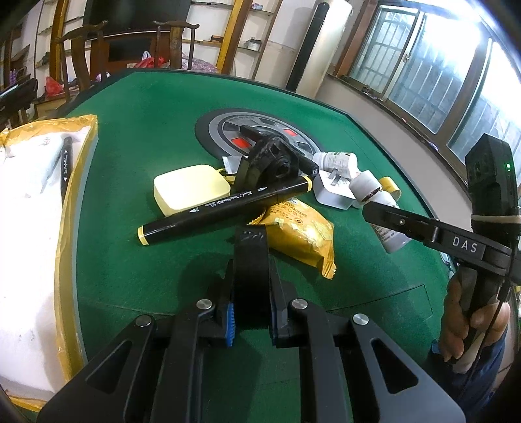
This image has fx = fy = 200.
Query: Moving straight at a fixed speed, which of the white bottle at (344, 162) or the yellow snack packet at (299, 232) would take the camera more seconds to touch?
Result: the white bottle
Query: To retreat from the white bottle at (344, 162), should a gripper at the image's centre head right or left in the picture?
Result: left
Query: Reading the photo row by row from the top, which of the white bottle at (344, 162) or the yellow snack packet at (299, 232) would you reach first?
Result: the white bottle
Query: Which way should the white bottle at (344, 162) slide to get closer to the centre of the photo, right or left?
Result: left
